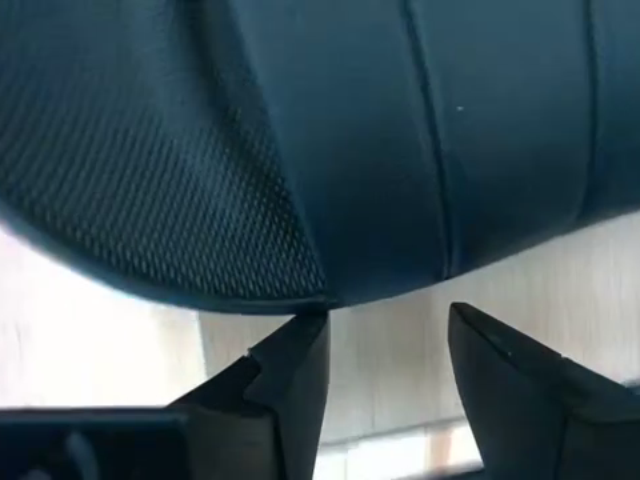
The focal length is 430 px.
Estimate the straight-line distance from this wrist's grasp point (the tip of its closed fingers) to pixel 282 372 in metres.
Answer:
0.04

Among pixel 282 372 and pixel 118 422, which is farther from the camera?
pixel 282 372

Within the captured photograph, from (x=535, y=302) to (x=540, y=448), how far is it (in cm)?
24.2

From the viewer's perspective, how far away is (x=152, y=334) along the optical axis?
0.26 m

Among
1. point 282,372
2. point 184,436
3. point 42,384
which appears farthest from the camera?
point 42,384

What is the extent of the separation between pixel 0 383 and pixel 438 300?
0.846ft

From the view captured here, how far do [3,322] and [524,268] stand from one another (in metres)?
0.31

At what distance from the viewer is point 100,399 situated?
0.26 metres

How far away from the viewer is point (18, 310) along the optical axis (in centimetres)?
24.9

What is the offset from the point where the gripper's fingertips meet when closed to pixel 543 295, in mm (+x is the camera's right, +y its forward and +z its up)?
(132, 171, -17)

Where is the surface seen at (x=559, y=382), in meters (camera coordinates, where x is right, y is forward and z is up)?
(0.037, 0.064, -0.022)

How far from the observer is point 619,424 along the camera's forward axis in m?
0.05

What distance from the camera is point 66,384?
257 millimetres

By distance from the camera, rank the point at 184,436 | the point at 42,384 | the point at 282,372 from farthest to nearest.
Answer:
the point at 42,384 > the point at 282,372 > the point at 184,436

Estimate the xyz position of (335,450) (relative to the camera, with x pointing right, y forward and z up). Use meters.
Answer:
(0.010, 0.275, -0.135)

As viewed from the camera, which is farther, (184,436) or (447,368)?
(447,368)

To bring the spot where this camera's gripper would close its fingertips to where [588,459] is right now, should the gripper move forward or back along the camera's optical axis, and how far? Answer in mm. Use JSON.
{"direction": "back", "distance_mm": 56}

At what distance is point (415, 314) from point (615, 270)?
0.482 ft

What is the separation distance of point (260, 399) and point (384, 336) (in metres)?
0.22

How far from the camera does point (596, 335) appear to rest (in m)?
0.29

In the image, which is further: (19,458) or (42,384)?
(42,384)

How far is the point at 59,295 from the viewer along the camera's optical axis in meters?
0.25

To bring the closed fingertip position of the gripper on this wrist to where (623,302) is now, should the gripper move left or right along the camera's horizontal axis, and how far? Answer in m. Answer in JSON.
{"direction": "right", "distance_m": 0.196}

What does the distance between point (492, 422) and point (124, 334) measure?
0.760ft

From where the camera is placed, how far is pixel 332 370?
27.3 cm

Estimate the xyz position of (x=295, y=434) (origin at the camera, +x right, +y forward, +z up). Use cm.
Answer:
(-0.4, 7.3, -3.3)

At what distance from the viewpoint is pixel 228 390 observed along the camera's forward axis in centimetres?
6.7
